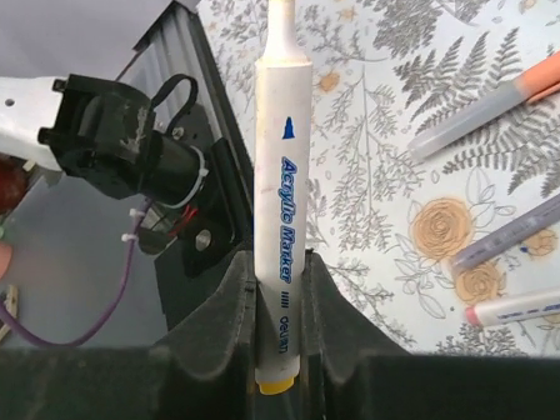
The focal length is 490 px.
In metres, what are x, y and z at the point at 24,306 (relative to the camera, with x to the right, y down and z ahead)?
(-0.356, 0.135, 0.686)

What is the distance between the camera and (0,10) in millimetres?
614

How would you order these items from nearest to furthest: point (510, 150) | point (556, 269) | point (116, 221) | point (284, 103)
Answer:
point (284, 103) → point (556, 269) → point (510, 150) → point (116, 221)

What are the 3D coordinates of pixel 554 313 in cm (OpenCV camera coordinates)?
(13.8, 5.2, 24.4)

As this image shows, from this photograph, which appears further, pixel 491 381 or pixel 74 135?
pixel 74 135

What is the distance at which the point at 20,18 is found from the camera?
2.060ft

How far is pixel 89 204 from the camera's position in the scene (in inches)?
25.76

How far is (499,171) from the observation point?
0.290 meters

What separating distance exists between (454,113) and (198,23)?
0.407 meters

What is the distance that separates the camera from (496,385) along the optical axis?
3.3 cm

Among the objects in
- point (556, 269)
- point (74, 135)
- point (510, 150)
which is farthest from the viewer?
point (74, 135)

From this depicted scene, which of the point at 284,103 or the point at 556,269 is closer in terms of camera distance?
the point at 284,103

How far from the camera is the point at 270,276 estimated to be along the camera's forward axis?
121mm

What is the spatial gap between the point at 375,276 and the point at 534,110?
0.141 m

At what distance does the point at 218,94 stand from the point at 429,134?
28.4 cm

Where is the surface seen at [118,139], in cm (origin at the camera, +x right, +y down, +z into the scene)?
(-12.8, -5.6, 38.8)

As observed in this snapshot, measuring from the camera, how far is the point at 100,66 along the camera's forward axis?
2.335ft

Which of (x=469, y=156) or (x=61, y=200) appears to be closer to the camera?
(x=469, y=156)

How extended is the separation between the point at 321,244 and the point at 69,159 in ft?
0.678

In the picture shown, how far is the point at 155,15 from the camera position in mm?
675

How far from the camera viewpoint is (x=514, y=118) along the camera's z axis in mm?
294

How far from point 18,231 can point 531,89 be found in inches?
30.80

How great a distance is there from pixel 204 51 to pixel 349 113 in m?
0.267
